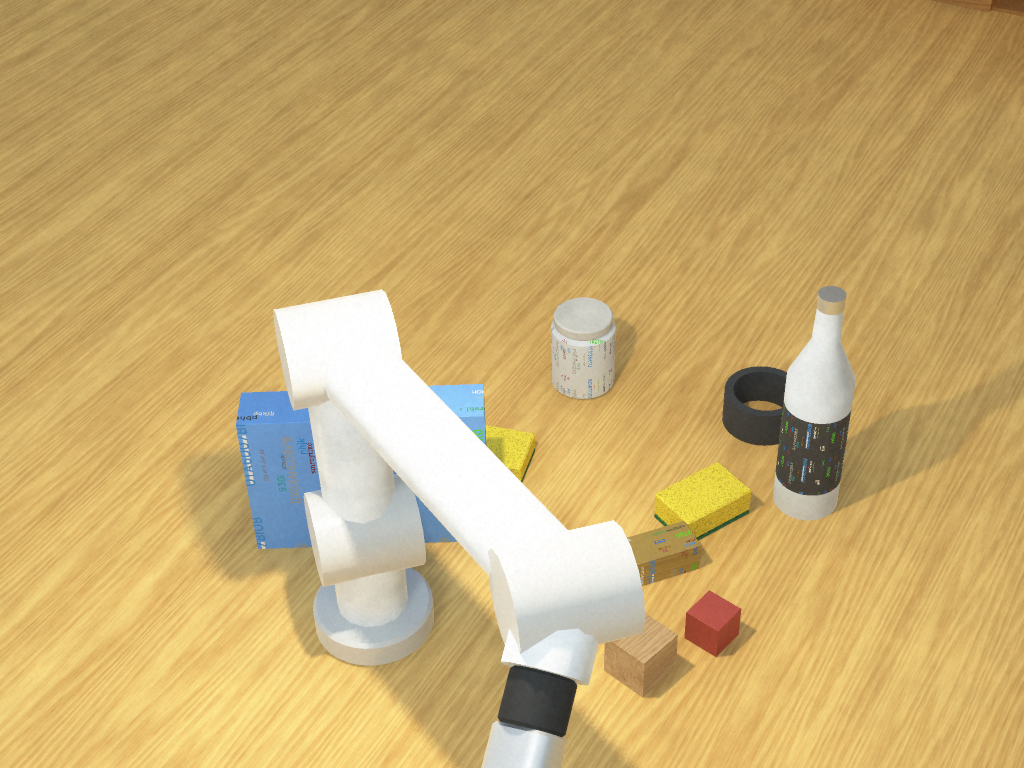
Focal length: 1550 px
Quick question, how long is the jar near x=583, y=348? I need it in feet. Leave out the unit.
0.4
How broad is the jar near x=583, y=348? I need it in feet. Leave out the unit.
0.3
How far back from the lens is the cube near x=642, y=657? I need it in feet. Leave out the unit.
5.2
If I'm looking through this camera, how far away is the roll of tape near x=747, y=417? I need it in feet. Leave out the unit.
6.3
